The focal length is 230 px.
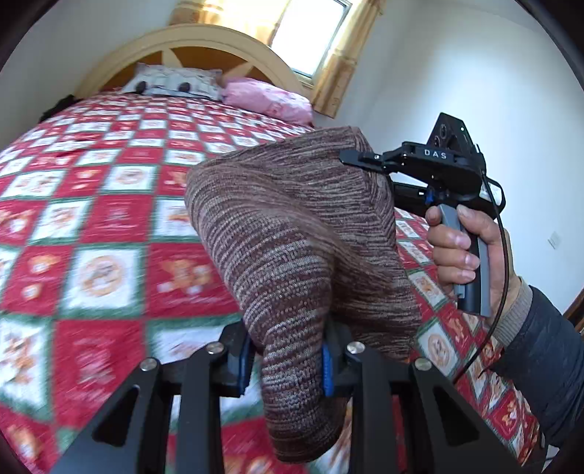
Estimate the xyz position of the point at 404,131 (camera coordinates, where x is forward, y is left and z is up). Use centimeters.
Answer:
(167.4, -100.2, 95.1)

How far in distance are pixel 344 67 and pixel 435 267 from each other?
1.80 m

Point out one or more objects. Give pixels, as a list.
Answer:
- headboard (190, 44)
- red teddy-bear quilt (89, 226)
- brown knit garment (292, 232)

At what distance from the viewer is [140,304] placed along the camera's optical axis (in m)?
0.16

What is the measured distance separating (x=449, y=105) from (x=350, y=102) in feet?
3.07

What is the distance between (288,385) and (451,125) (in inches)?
9.52

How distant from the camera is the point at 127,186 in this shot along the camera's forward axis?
273 mm

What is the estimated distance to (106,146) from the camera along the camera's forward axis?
0.35 m

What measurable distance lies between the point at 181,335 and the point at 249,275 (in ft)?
0.41

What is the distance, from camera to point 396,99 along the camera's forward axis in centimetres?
169.3

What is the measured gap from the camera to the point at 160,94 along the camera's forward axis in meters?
0.92

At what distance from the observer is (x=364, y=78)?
1.69 metres

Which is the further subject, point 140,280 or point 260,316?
point 140,280

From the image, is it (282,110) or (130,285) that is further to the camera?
(282,110)

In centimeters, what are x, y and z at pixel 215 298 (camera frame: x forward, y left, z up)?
(20.8, 7.5, -6.0)

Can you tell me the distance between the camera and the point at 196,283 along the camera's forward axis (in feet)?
0.69

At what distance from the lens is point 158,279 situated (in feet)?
0.64

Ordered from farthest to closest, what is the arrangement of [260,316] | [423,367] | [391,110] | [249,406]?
[391,110], [249,406], [260,316], [423,367]
